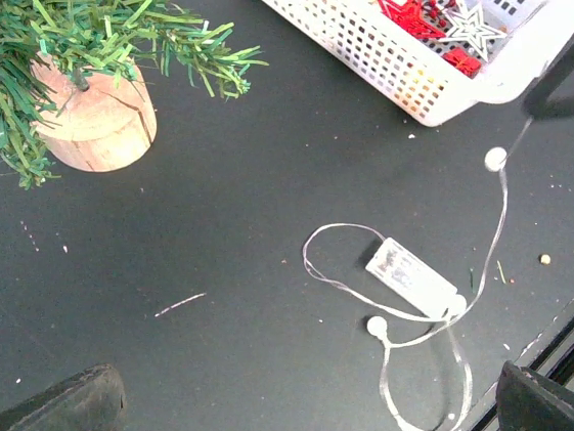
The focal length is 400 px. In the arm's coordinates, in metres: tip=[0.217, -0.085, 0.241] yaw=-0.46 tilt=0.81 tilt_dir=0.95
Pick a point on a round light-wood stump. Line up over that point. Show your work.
Round light-wood stump: pixel (102, 130)
Where the gripper would land: (266, 391)
Offset right in the picture ≈ -0.136 m
Offset up in the picture ≈ 0.185 m
Picture right, in the arm's axes = (cos(yaw), sin(yaw)) = (cos(-0.46), sin(-0.46)) = (0.896, -0.444)
Picture up, in the arm's axes = (-sin(yaw), cos(yaw)) = (0.444, 0.896)
Move = offset right × picture right + offset up × picture up = -0.136 × (0.896, -0.444) + 0.185 × (0.444, 0.896) = (-0.040, 0.226) m
New position = tip + move = (0.217, -0.085) + (-0.040, 0.226) = (0.177, 0.141) m
Distance to move = √((-0.040)² + 0.226²) = 0.230 m
Already lined up (within 0.02 m)? 0.230 ≥ 0.02, so no
